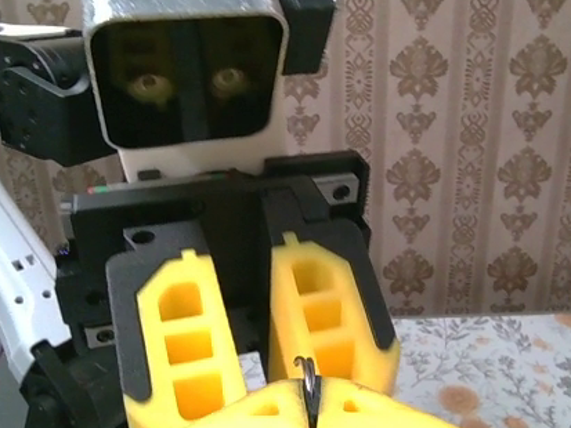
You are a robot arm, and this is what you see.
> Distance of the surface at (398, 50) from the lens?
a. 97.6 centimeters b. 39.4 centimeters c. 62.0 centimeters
c
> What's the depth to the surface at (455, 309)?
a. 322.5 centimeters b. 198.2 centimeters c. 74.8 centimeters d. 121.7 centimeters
c
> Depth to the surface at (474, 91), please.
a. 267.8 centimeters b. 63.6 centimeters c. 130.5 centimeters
b
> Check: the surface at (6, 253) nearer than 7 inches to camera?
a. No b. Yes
a
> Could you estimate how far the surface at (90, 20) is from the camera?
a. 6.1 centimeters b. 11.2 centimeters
b
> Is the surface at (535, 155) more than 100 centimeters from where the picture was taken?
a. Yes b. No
b
